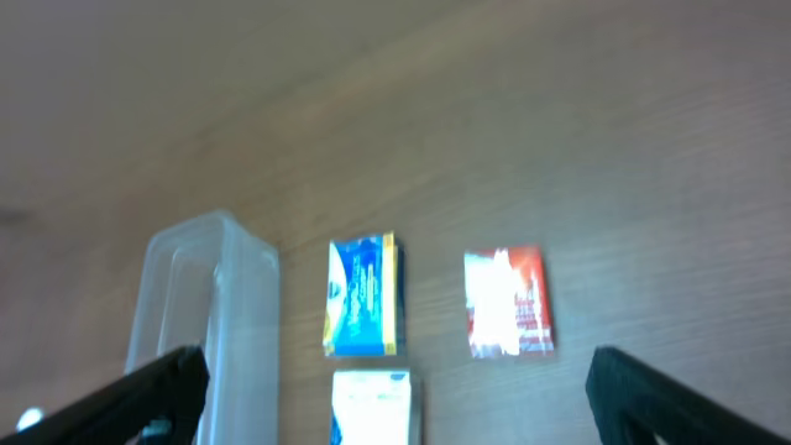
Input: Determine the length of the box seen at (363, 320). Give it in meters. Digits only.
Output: 0.127
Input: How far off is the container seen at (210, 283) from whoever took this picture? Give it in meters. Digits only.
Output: 0.544
